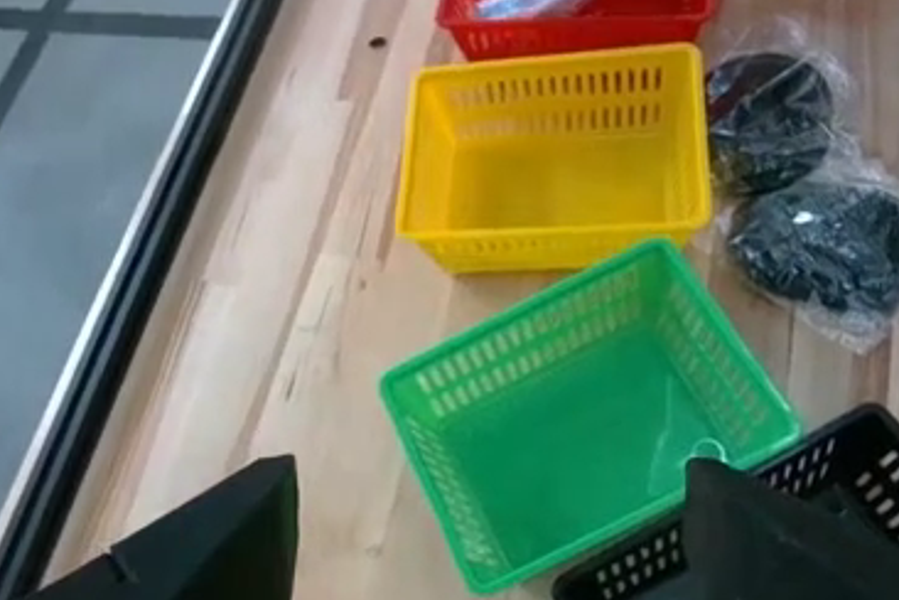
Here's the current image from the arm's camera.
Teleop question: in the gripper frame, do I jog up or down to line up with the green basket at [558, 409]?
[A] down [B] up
[A]

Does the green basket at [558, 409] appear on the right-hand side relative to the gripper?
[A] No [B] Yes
[B]

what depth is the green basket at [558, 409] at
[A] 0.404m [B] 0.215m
[A]

